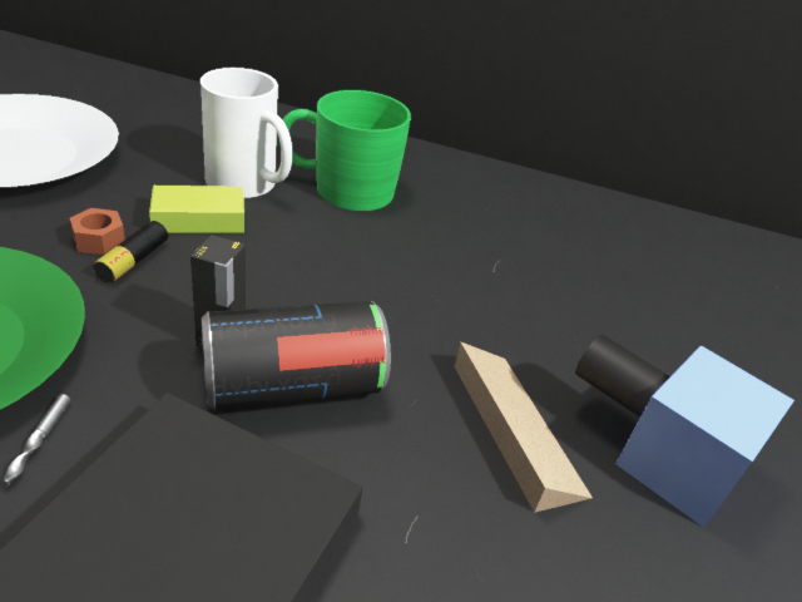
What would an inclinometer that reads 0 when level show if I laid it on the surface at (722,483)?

90 deg

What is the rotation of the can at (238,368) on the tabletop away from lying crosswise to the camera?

15 deg

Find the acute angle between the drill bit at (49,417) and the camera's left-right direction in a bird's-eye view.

83 deg

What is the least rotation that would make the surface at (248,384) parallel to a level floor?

77 deg

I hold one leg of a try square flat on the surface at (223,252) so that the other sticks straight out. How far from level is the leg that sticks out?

90 deg

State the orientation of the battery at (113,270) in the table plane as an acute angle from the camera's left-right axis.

69 deg

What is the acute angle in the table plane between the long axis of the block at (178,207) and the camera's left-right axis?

12 deg

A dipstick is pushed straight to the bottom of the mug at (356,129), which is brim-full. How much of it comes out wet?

8.7 centimeters

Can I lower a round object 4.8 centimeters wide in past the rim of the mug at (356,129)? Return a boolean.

True

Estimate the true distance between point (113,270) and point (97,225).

7.8 centimeters

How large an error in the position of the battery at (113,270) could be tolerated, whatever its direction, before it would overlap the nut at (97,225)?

1.0 centimeters

